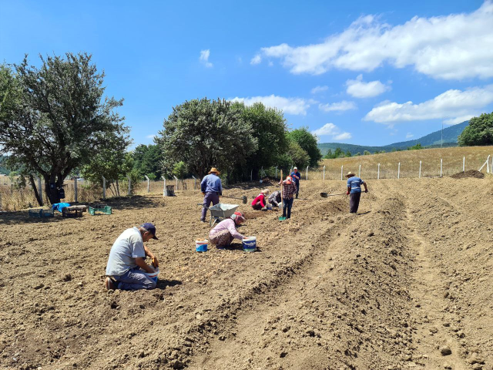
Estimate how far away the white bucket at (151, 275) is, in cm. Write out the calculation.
Endpoints: (156, 268), (156, 283)
Actual size ≈ 24.8 cm
Size in the image = 283 − 268 = 15 px
Focal length ≈ 320 px
Distance = focal length × actual size / size in the image = 320 × 24.8 / 15 = 529.1 cm
